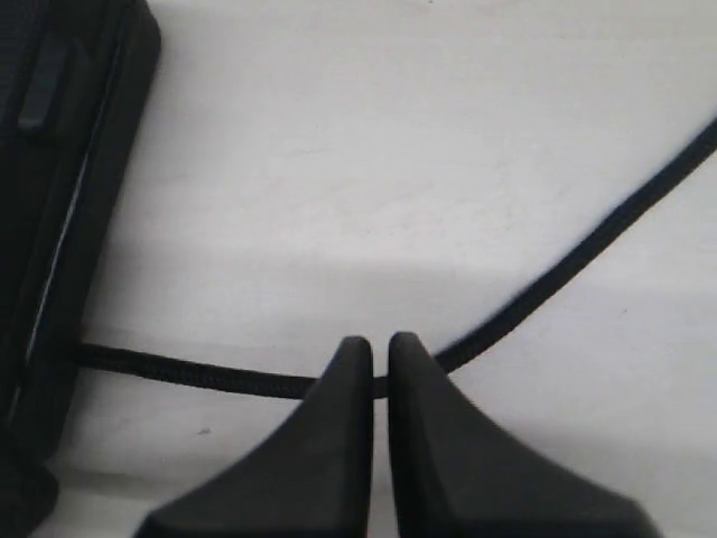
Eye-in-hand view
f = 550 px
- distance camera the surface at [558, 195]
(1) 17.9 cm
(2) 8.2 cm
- 1
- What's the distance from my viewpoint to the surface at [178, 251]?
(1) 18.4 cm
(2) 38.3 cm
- 1
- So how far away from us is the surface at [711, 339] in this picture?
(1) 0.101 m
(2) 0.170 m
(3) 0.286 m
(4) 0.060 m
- 2
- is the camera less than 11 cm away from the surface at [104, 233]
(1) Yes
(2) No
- 2
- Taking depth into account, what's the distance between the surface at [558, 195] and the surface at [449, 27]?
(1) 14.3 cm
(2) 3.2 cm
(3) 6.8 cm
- 3
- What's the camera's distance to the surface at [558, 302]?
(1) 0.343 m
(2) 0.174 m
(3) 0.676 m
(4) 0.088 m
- 2
